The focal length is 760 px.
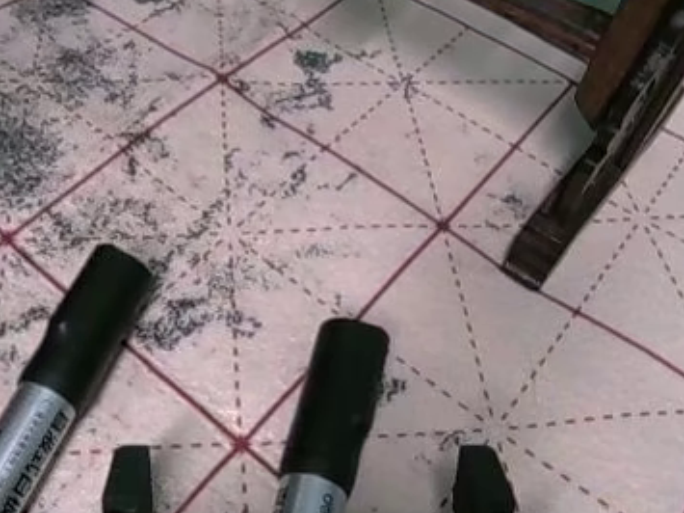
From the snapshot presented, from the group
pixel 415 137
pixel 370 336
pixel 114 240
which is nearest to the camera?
pixel 370 336

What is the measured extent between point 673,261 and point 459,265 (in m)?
0.071

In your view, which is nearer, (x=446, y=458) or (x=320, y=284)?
(x=446, y=458)

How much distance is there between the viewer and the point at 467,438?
0.213 metres

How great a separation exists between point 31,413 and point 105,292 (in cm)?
3.8

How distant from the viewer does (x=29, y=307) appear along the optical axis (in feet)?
0.715

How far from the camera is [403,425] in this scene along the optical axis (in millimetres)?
213

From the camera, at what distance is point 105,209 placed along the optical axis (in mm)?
242

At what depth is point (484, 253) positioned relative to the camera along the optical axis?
25.1cm

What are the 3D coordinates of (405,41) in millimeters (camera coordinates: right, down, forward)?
(25, -88, 310)

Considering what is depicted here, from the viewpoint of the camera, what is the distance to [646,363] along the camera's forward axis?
0.766 ft

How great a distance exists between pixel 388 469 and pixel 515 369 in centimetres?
5.0

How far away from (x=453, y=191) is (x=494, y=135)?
34mm

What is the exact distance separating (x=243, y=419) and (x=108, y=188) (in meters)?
0.093

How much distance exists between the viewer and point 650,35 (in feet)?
0.676

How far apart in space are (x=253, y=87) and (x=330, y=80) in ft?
0.099

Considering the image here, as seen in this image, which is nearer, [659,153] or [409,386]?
[409,386]

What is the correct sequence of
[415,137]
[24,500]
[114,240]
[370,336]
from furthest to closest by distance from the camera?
[415,137] → [114,240] → [370,336] → [24,500]

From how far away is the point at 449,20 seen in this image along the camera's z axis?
1.053ft

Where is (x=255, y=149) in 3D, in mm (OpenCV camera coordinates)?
(-31, -38, 264)

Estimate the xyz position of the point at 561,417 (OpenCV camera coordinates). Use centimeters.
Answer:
(6.1, 4.5, 22.0)

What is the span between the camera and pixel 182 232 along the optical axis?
0.789 ft

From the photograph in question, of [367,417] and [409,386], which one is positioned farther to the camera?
[409,386]
